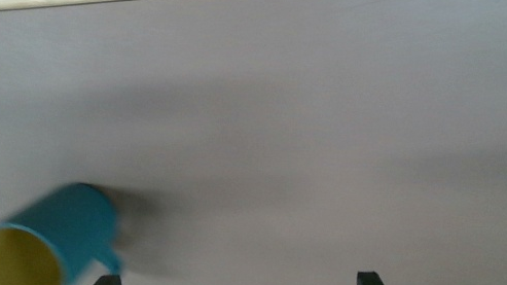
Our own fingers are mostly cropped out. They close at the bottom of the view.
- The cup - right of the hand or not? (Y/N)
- N
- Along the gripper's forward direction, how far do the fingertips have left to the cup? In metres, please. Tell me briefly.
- Roughly 0.167 m ahead of the tips.
